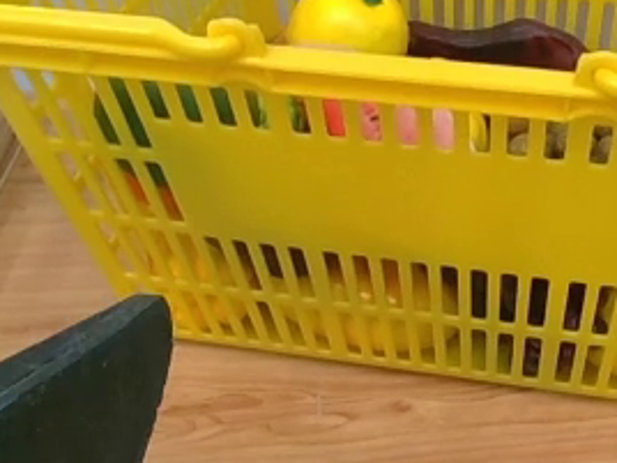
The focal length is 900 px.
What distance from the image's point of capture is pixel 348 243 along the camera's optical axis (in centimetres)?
44.4

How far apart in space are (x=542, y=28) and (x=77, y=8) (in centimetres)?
30.8

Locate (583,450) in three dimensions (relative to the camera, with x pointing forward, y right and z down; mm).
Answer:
(473, 149, 119)

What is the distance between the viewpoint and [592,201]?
1.223 ft

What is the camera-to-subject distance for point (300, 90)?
1.184 ft

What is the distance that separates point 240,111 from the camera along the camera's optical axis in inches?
15.34

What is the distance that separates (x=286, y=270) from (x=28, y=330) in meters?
0.20

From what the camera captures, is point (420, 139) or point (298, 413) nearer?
point (420, 139)

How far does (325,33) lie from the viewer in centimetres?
58.1

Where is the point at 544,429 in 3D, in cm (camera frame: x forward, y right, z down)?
(48.5, 13.0, 11.0)

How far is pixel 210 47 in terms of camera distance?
35.5 cm

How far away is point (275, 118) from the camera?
1.278ft

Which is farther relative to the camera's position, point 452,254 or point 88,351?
point 452,254

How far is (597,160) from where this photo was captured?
365mm

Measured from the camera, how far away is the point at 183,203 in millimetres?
457

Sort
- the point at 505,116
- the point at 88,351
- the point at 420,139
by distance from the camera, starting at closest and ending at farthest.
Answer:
1. the point at 88,351
2. the point at 505,116
3. the point at 420,139

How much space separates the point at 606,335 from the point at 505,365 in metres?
0.07

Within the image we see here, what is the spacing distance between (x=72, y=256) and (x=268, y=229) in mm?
230

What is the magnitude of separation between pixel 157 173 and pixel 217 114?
0.07m

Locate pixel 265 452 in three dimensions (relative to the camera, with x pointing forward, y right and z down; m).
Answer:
(0.503, -0.021, 0.120)

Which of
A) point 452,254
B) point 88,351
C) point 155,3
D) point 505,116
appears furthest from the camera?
point 155,3

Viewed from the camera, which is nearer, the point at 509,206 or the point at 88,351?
the point at 88,351

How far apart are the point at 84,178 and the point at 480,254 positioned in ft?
0.65
